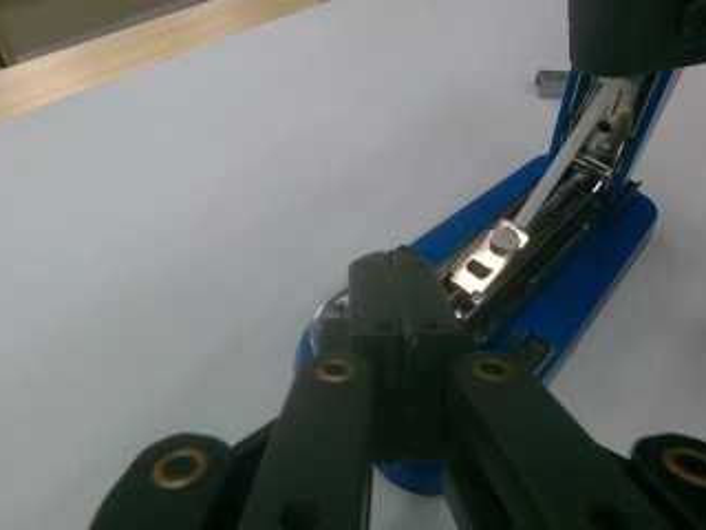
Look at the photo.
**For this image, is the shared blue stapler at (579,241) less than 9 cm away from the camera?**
no

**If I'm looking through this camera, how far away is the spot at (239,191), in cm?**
18.5

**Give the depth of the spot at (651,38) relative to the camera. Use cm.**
9.1

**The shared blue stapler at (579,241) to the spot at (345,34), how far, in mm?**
192

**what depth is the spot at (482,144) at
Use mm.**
207

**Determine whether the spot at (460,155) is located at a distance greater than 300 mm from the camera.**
no

